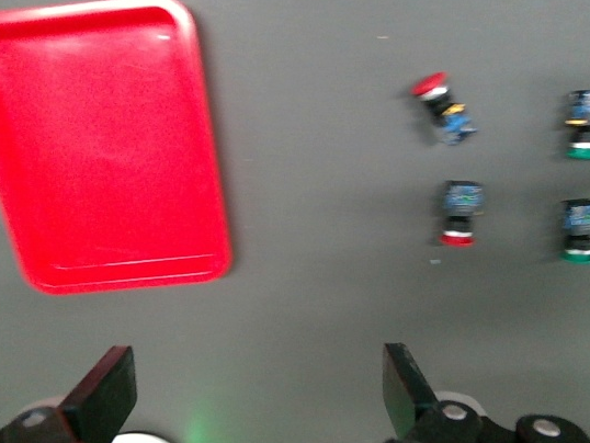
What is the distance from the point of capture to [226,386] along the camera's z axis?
62.3 centimetres

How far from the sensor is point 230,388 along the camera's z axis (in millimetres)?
625

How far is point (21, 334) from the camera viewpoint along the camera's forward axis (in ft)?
1.940

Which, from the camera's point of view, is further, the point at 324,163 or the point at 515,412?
the point at 515,412

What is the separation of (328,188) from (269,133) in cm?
9.9

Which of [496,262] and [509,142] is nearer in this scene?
[509,142]

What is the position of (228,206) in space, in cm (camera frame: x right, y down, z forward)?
(-8.4, -1.9, 53.3)

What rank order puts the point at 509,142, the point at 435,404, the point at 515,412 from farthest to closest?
1. the point at 515,412
2. the point at 509,142
3. the point at 435,404

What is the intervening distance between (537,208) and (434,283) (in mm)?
159

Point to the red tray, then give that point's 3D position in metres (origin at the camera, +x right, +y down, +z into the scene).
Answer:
(87, 142), at (-0.250, -0.096, 0.503)

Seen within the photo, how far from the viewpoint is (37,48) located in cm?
46.8

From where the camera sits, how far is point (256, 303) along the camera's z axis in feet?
1.897

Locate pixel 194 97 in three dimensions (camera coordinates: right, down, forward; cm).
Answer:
(-11.2, -13.8, 46.6)

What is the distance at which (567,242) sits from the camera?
1.788ft

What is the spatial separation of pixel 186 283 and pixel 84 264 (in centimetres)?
13.6

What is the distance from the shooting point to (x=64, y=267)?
1.820 ft

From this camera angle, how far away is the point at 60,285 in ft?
1.769

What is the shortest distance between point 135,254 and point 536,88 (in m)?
0.531
